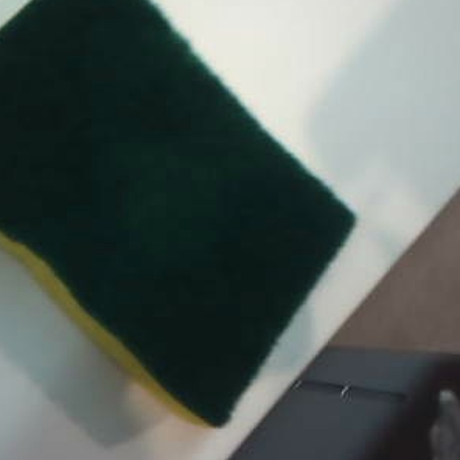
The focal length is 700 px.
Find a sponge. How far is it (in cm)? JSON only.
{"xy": [83, 139], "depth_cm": 16.3}
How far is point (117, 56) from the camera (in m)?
0.17
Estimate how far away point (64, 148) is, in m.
0.16
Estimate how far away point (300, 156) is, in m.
0.23
